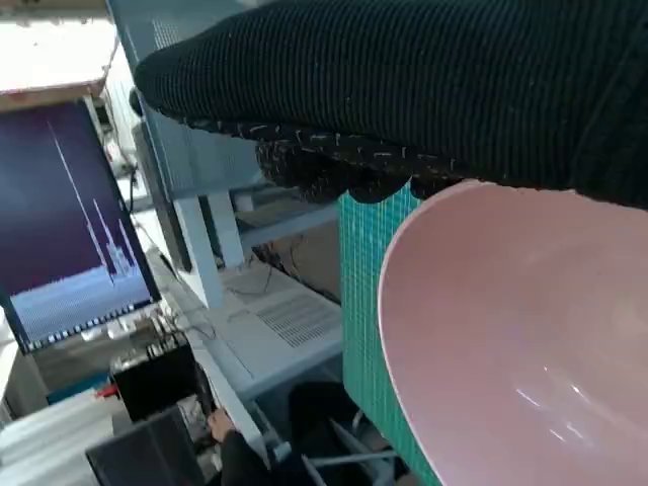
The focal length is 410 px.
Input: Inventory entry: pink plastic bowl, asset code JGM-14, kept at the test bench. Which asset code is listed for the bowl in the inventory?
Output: The listed asset code is JGM-14.
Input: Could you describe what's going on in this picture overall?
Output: The view looks sideways into a cluttered workspace, with a dark gloved hand or gripper at the top next to a smooth pink bowl-like object. A green surface lies behind the bowl, and a monitor on the left shows a graph with tall spikes. Near the bottom, someone's hand and dark sleeve can be seen by some dark equipment.
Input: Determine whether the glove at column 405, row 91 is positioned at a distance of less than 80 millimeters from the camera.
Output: Yes.
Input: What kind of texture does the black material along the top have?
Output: It has a ribbed texture made of fine parallel lines.
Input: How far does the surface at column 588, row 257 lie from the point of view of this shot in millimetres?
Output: 160 millimeters.
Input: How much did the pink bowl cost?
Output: I can't tell from the photo.
